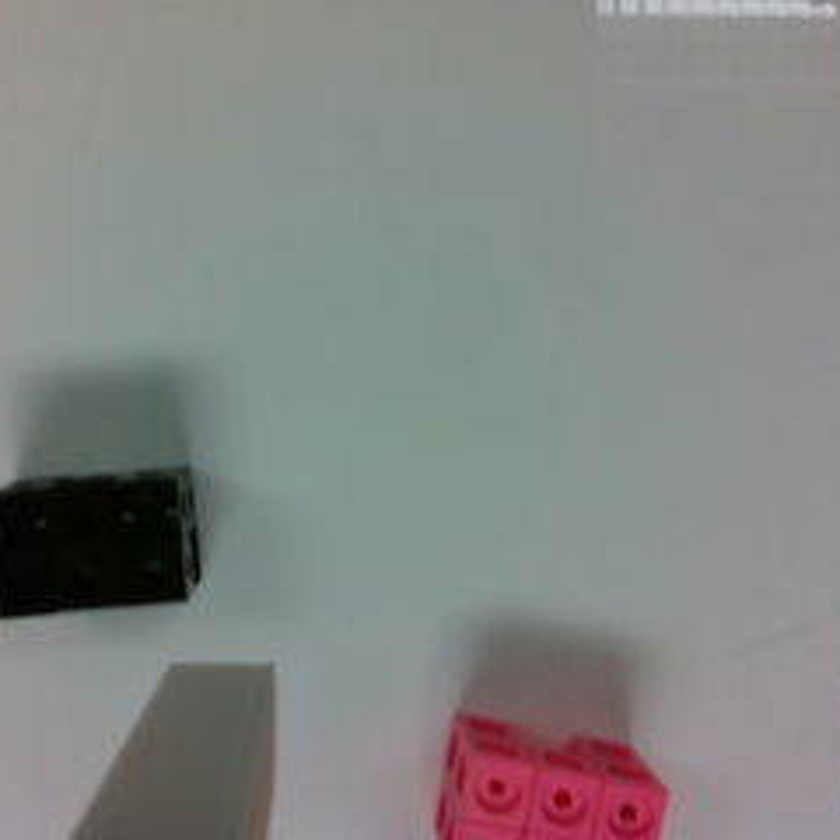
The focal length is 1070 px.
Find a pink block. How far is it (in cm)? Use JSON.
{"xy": [568, 782], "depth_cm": 31.8}
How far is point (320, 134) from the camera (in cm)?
34.6
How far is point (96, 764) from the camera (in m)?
0.355
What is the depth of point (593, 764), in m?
0.329
